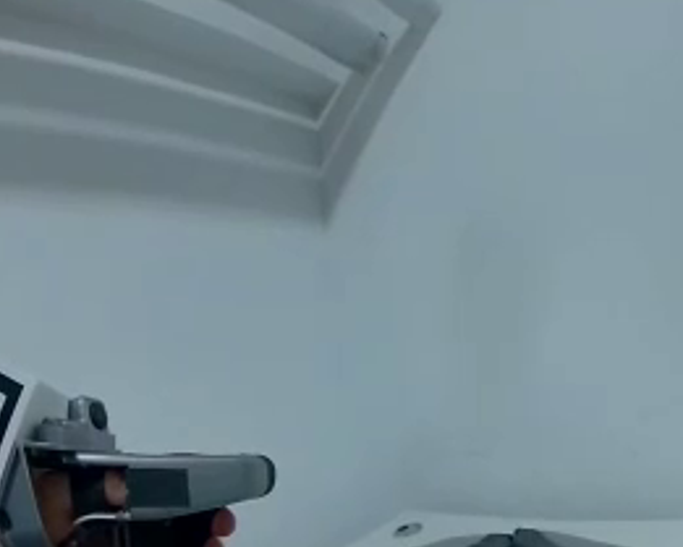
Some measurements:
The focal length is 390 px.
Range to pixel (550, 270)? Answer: It's about 27.1 in away.
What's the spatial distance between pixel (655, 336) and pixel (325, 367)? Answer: Roughly 34.1 in.
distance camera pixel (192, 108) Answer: About 44.6 in from the camera.
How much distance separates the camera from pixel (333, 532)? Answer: Looks like 38.3 in.
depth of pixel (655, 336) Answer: It's 20.2 in away.
